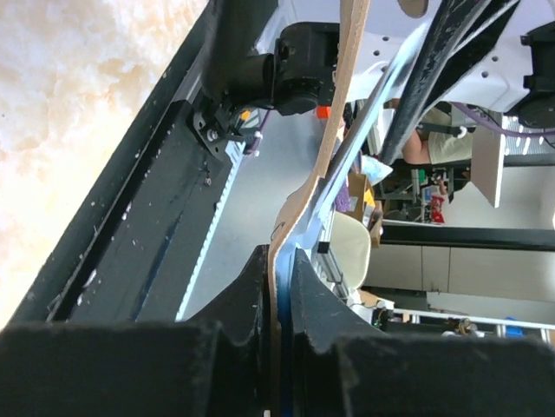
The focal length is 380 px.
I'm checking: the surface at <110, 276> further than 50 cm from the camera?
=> Nope
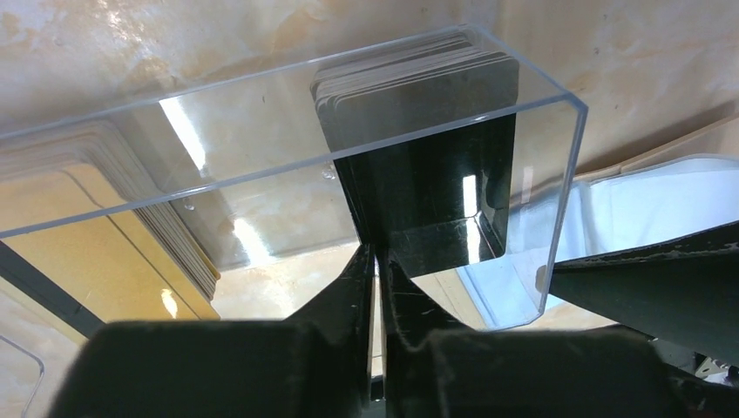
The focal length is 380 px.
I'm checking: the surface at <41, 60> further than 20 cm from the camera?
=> Nope
